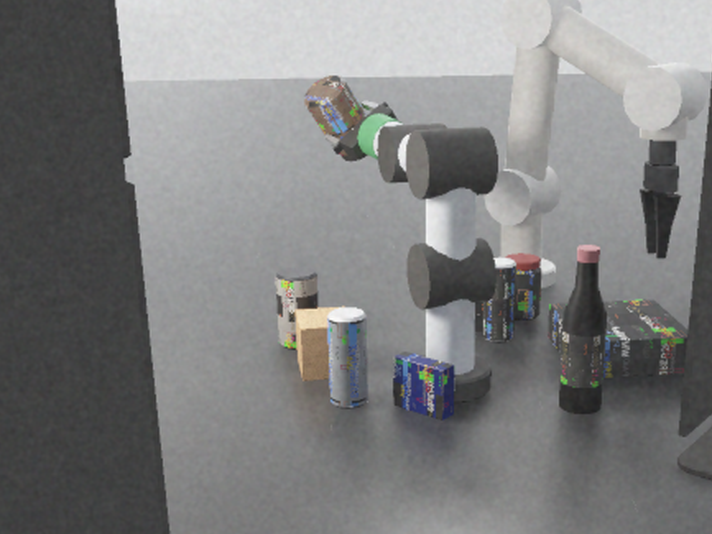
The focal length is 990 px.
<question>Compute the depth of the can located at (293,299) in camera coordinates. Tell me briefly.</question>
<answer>1.58 metres.</answer>
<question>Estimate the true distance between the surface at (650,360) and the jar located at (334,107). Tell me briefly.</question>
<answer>roughly 0.70 metres</answer>
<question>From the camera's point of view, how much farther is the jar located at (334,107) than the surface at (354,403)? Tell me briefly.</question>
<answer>Close to 0.38 metres.</answer>
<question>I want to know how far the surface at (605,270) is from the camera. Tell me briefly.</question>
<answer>About 2.01 metres from the camera.</answer>
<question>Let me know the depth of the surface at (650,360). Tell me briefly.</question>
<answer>Roughly 1.45 metres.</answer>
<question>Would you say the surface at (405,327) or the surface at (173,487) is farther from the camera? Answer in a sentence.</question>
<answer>The surface at (405,327) is more distant.</answer>
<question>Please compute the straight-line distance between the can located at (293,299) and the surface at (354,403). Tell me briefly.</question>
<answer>0.27 metres</answer>
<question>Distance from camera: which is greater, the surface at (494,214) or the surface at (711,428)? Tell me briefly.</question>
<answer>The surface at (494,214), I'd say.</answer>
